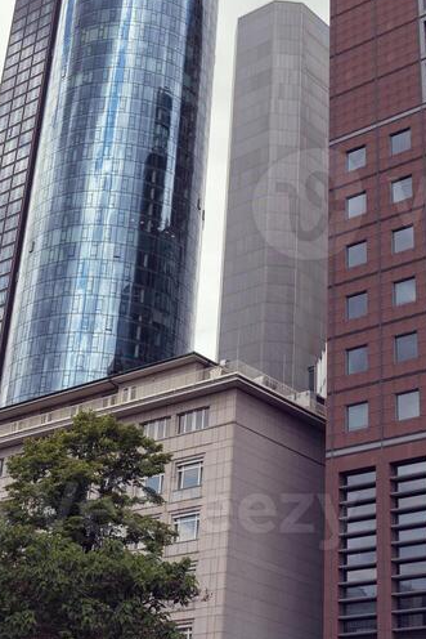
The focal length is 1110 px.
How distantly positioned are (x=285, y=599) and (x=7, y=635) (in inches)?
1241

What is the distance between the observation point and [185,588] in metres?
41.9

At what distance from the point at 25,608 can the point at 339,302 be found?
35.0 meters

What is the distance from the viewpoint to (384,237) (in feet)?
223

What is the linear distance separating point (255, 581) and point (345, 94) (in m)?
32.6

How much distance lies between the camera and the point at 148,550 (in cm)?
4442

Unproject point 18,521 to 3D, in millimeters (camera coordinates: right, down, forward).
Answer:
(-7436, 7661, 43087)

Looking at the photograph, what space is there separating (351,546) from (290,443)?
10504 mm

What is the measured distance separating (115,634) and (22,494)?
716 cm

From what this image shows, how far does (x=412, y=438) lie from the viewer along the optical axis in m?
62.0

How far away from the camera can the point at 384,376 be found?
64.6 meters

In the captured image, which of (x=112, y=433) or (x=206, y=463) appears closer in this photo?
(x=112, y=433)

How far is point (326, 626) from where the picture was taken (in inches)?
2398

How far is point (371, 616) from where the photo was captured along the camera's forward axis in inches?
2346

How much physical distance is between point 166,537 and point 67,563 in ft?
24.0

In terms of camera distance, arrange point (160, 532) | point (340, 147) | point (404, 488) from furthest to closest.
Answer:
1. point (340, 147)
2. point (404, 488)
3. point (160, 532)

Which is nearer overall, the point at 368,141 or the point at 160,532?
the point at 160,532

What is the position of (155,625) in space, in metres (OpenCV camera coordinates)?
(-2.10, 10.98, 41.08)

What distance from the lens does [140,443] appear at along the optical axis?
46.3 metres

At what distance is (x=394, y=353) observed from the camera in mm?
64725

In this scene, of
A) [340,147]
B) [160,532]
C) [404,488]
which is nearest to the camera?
[160,532]

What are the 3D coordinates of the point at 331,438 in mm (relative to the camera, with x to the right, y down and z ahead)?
(6903, 6893, 65663)
